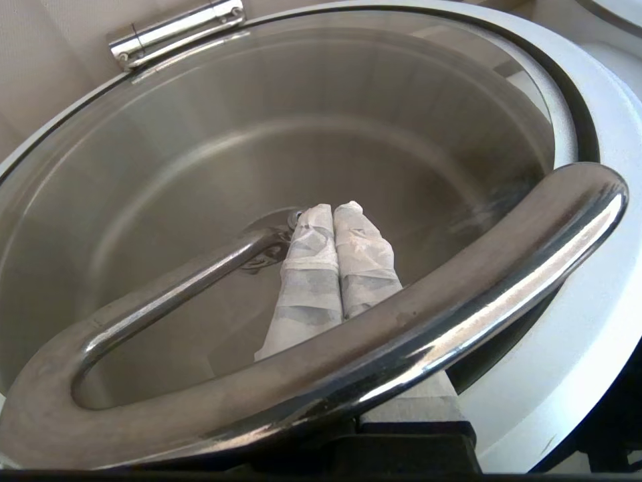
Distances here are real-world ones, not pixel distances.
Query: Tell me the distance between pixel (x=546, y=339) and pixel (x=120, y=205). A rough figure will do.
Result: 0.31 m
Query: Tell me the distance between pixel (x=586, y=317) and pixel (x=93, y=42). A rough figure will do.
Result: 0.40 m
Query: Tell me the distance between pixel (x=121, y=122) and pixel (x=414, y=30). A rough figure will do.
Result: 0.22 m
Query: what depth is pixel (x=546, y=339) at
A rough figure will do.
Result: 0.12 m
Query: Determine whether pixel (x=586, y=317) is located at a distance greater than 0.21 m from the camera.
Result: no
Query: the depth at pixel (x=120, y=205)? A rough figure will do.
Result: 0.33 m
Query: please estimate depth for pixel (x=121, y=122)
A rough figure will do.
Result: 0.32 m
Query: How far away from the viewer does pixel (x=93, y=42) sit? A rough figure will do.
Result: 0.35 m
